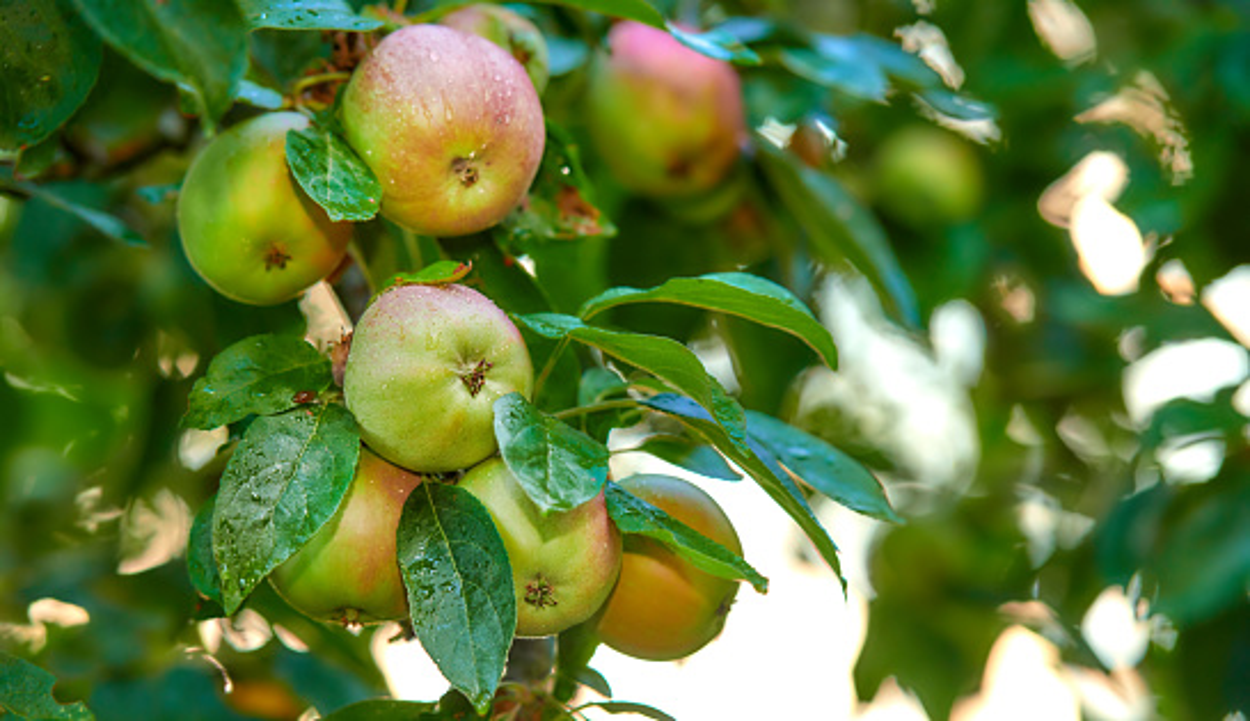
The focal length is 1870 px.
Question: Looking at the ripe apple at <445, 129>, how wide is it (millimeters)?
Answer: 72 mm.

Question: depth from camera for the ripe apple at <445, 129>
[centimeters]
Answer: 62.2 cm.

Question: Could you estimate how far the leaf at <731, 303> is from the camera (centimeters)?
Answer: 61.6 cm.

